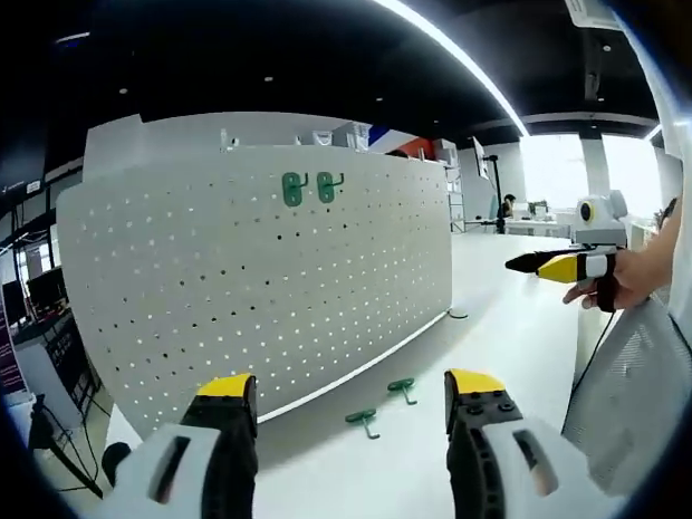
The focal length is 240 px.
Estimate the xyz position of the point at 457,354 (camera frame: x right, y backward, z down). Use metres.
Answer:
(0.211, -0.388, 0.180)

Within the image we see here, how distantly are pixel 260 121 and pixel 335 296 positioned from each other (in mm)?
2985

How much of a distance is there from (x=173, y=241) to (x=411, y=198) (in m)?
0.397

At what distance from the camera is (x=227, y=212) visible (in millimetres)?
240

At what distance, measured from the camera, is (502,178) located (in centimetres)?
446.4

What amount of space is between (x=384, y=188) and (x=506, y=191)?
5.703m

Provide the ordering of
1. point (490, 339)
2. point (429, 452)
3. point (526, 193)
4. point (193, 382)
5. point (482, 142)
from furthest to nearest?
point (482, 142) → point (526, 193) → point (490, 339) → point (193, 382) → point (429, 452)

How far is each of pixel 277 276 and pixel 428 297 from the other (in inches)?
13.74

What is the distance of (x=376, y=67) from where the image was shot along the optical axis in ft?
6.861

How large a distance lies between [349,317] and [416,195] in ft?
0.877

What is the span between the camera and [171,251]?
0.670ft

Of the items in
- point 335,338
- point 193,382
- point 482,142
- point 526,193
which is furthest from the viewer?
point 482,142

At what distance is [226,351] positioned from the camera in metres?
0.249

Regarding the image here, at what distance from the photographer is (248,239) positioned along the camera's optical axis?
25.9cm

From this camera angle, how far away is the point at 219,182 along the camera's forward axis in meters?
0.229

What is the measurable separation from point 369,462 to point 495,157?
2.406 meters

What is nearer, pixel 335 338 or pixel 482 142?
pixel 335 338

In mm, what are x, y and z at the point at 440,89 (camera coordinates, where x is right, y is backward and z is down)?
(1394, -2647, -2546)

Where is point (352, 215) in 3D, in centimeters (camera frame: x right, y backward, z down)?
(0.9, -34.7, -6.5)

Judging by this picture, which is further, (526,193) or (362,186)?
(526,193)

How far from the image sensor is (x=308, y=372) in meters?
0.325

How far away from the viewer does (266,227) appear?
27.1cm

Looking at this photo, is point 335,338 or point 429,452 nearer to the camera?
point 429,452
